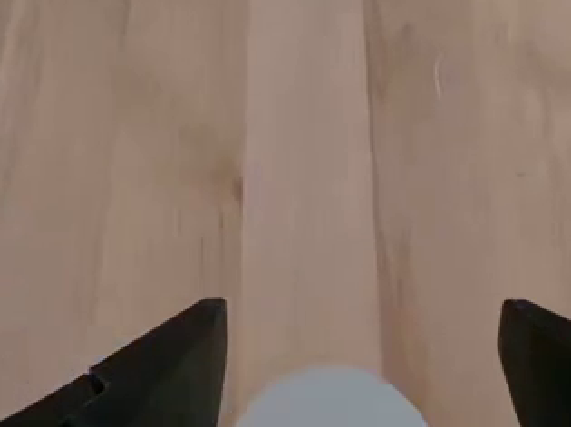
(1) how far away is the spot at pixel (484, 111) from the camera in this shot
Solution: 0.239 m
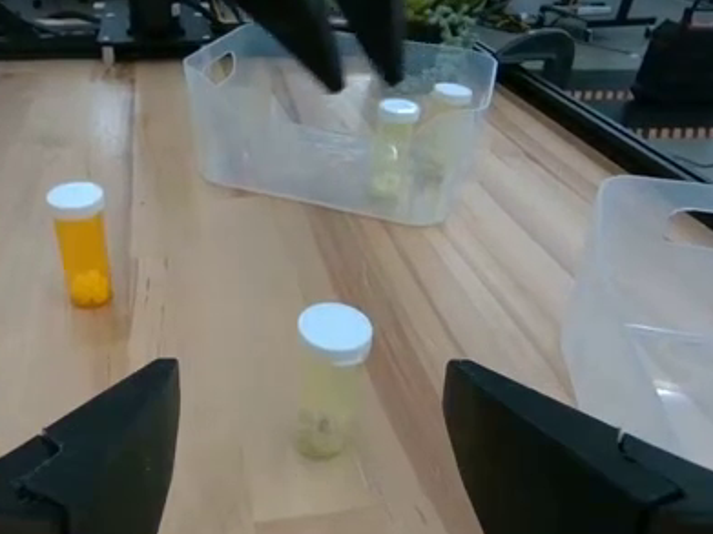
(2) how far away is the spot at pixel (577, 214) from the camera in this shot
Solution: 0.456 m
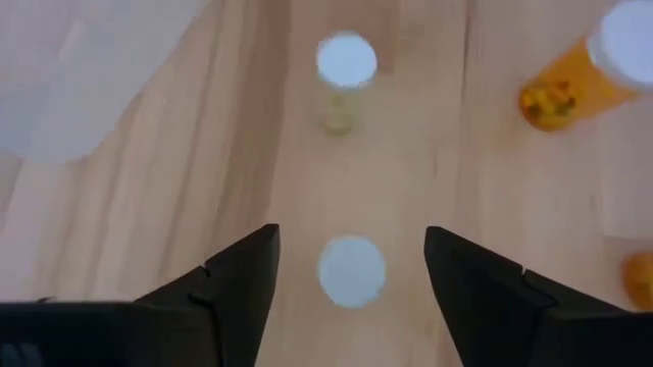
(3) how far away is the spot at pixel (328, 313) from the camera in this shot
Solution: 0.174 m
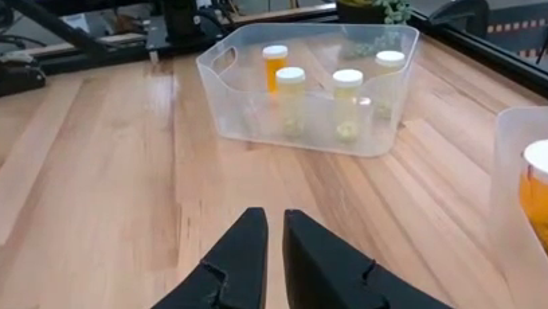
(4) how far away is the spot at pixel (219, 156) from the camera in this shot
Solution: 0.435 m
